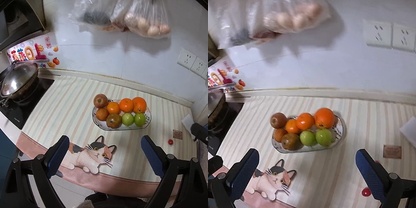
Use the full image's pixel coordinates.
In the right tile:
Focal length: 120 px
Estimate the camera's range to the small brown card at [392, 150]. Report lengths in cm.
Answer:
Roughly 34 cm.
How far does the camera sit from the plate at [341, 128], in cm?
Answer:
Looks like 42 cm.
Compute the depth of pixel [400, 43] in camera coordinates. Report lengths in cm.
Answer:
Around 29 cm.
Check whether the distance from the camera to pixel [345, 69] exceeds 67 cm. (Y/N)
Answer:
N
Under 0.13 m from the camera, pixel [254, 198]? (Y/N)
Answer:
N
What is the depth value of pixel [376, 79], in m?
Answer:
Estimated at 0.44 m.
